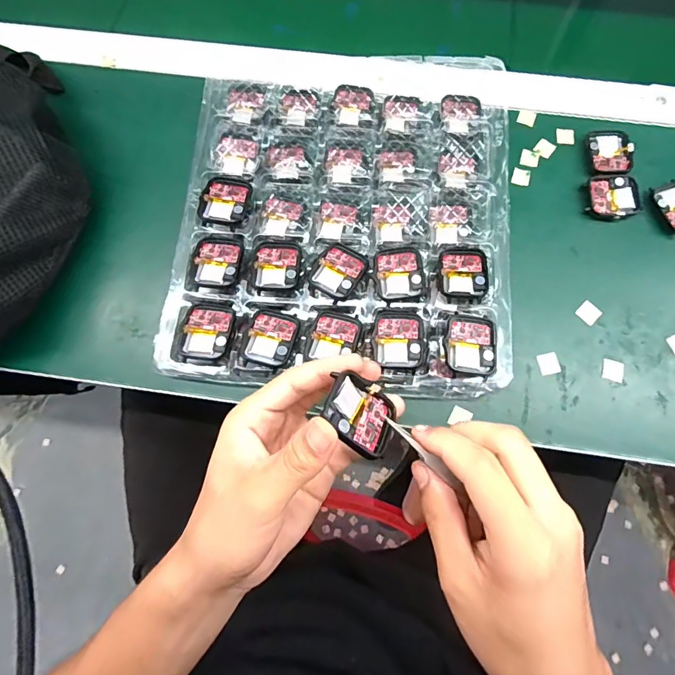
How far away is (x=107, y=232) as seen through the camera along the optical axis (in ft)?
1.283

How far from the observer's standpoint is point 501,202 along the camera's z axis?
327 millimetres

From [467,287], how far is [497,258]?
0.115 feet

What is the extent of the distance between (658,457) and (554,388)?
8.8cm

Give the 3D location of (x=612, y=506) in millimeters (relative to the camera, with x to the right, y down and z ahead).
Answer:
(635, 382, 966)

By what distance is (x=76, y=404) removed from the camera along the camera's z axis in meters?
1.152

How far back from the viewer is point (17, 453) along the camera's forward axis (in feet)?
3.623

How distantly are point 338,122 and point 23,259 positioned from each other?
0.277 meters

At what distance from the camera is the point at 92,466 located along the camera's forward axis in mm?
1143

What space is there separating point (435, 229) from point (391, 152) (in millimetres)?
82

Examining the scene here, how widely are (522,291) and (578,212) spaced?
3.45 inches

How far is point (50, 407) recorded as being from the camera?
113.4cm

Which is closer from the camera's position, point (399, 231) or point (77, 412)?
point (399, 231)

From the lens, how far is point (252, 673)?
14.19 inches

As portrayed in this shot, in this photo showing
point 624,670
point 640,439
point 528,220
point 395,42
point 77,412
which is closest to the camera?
point 640,439

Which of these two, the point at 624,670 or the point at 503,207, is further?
the point at 624,670

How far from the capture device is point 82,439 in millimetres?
1147

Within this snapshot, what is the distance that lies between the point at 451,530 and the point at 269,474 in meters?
0.100

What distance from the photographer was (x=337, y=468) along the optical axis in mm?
285

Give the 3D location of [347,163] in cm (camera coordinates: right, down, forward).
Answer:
(1.0, -15.6, 35.8)

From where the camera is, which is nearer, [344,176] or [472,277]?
[472,277]

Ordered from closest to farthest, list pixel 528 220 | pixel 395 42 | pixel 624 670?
1. pixel 528 220
2. pixel 395 42
3. pixel 624 670

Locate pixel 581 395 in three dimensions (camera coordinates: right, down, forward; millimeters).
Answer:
(192, 44, 321)
